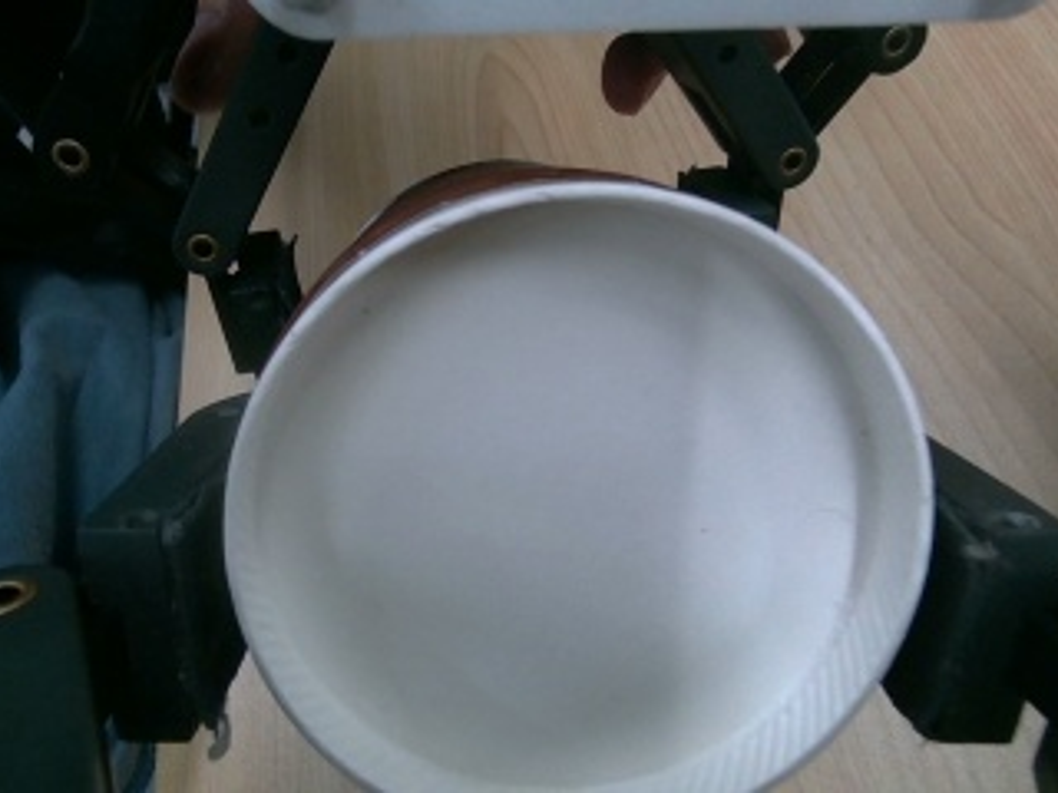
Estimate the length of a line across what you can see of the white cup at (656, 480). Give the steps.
Actual size: about 6.7 cm
Edges: (229, 480), (930, 480)
Apparent size = 930 - 229 = 701 px
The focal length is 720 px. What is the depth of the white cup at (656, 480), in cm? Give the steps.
Depth = focal length * actual size / apparent size = 720 * 6.7 / 701 = 6.9 cm
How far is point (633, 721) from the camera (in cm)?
7.6
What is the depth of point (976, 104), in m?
0.22
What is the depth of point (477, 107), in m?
0.27
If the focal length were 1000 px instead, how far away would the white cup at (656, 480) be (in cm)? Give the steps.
Depth = focal length * actual size / apparent size = 1000 * 6.7 / 701 = 9.6 cm
